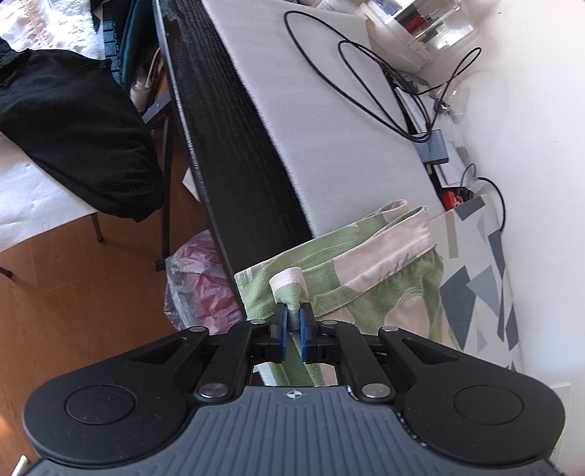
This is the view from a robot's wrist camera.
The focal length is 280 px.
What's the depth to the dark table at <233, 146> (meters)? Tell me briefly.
The depth of the dark table at <233, 146> is 0.233 meters.
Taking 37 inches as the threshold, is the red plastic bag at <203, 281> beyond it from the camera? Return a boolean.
false
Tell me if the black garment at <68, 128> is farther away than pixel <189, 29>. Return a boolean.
true
